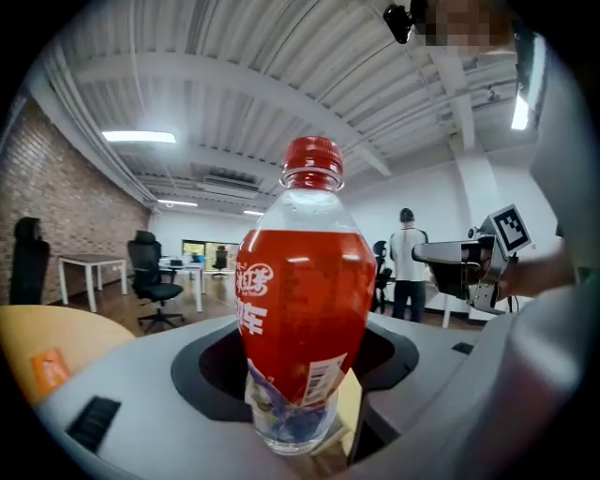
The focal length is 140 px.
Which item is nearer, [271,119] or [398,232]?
[398,232]

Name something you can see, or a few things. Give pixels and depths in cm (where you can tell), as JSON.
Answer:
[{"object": "orange carton", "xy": [50, 367]}, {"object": "bottle", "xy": [300, 309], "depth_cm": 4.5}]

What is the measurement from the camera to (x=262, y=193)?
14.782ft

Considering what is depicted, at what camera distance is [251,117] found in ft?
5.35

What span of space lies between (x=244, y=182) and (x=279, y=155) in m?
1.30

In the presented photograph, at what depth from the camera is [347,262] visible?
4.8 centimetres

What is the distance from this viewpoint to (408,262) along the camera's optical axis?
1297mm

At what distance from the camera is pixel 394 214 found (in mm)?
2484

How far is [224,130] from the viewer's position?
5.949ft

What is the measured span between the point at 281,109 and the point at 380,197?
2.46 metres

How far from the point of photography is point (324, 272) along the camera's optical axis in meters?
0.05

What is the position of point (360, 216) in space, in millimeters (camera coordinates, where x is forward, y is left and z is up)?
(3146, -1422, 527)

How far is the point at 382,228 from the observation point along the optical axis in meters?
2.69

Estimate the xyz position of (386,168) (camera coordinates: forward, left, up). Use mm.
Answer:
(2319, -1675, 1355)

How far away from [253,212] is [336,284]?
510.7cm

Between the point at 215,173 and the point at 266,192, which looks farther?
the point at 266,192

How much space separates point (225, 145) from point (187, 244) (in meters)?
3.81
